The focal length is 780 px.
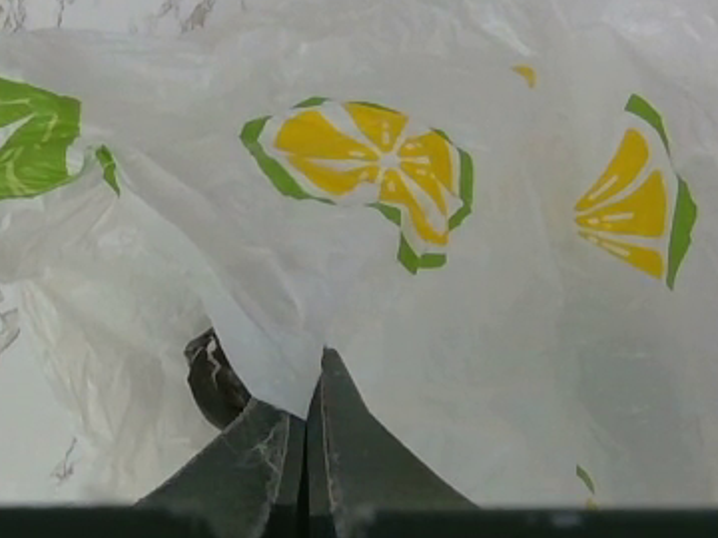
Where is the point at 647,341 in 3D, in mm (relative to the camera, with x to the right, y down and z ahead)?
(123, 31, 341)

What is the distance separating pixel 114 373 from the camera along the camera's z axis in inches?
14.26

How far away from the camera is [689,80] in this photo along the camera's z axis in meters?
0.367

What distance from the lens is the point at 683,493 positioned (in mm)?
327

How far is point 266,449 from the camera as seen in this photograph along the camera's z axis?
94 mm

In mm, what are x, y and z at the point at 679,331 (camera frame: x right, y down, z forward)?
(138, 27, 345)

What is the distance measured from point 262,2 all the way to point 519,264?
185 millimetres

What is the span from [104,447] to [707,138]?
12.46 inches

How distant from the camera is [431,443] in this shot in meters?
0.299

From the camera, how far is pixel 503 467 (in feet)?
1.016

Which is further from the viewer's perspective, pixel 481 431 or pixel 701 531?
pixel 481 431

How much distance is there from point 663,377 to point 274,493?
29.3 cm

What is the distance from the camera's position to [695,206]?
357mm

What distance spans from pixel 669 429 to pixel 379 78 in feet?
0.645

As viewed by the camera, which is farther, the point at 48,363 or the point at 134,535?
the point at 48,363

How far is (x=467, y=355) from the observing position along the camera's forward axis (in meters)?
0.314

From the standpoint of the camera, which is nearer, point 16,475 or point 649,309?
point 649,309

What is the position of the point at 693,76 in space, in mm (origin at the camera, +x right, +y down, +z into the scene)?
(154, -89, 367)

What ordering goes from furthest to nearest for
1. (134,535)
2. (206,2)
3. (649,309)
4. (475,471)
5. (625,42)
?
1. (206,2)
2. (625,42)
3. (649,309)
4. (475,471)
5. (134,535)

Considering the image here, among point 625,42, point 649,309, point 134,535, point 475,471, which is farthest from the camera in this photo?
point 625,42

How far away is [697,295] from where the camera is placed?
1.149 feet

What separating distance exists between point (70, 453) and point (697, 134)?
0.332 meters
